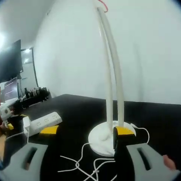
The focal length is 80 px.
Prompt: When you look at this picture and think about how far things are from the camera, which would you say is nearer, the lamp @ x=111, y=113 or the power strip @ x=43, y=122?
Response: the lamp

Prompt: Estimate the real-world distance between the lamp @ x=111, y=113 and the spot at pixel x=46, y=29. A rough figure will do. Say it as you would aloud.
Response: one hundred sixty-three centimetres

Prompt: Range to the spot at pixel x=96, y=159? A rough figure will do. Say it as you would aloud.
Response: fourteen centimetres

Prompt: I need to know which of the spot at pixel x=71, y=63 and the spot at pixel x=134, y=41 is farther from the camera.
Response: the spot at pixel x=71, y=63

